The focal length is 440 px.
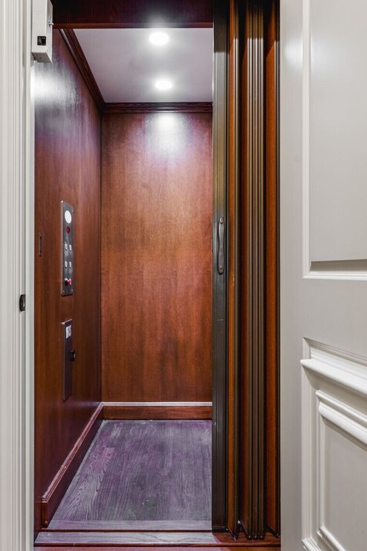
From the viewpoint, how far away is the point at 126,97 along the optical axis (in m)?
3.19

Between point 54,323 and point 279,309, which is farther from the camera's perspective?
point 54,323

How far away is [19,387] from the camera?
1.39 metres

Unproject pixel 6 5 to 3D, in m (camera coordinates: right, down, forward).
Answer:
(-0.56, -0.86, 1.35)

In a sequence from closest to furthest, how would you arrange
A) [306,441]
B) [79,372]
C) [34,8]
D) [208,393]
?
[306,441] → [34,8] → [79,372] → [208,393]

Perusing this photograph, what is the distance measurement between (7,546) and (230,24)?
1943 millimetres

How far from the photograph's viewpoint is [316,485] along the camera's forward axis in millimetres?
1166

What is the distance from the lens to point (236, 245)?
64.6 inches

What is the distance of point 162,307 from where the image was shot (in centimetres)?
334

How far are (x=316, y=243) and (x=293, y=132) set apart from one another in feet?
1.14

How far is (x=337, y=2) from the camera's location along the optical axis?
3.41 ft

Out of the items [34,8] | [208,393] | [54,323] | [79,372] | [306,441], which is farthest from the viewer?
[208,393]

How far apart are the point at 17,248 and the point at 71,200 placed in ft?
3.29

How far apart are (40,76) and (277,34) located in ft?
3.05

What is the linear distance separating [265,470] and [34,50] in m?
1.68

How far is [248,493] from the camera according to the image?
5.21 ft

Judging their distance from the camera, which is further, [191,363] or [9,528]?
[191,363]

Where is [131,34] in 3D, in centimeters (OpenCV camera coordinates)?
(-29, -131, 234)

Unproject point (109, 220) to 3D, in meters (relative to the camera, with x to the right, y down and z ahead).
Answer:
(-0.57, -0.43, 3.33)

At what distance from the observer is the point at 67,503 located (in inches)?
77.0

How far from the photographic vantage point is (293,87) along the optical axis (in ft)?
4.14

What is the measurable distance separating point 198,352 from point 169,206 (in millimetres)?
1139
